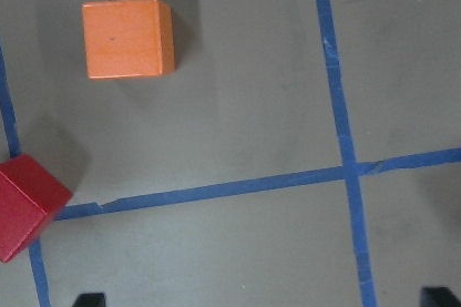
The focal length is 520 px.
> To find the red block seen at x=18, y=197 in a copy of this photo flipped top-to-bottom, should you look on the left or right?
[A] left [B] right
A
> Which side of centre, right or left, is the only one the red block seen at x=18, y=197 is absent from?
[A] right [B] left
A
